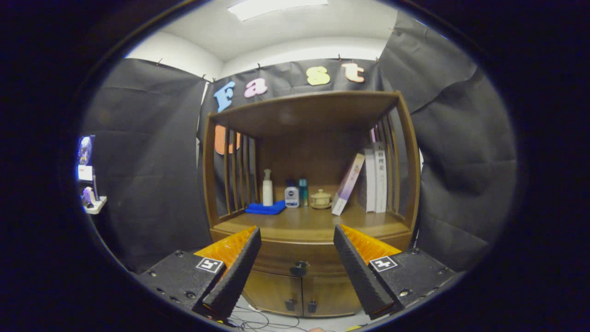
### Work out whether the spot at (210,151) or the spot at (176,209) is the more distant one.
The spot at (176,209)

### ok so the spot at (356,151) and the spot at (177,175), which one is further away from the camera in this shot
The spot at (177,175)

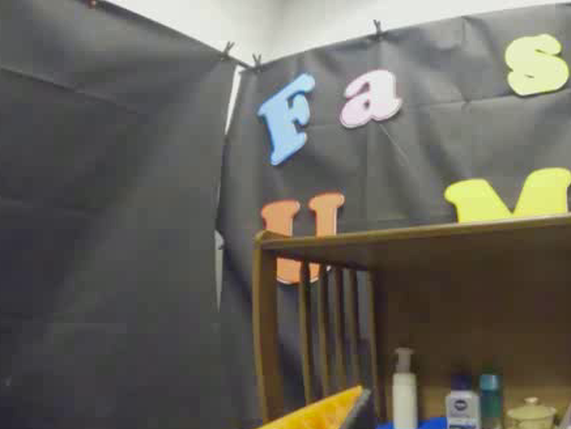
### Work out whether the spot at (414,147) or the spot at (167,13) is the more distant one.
The spot at (167,13)

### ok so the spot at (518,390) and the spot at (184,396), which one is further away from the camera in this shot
The spot at (184,396)

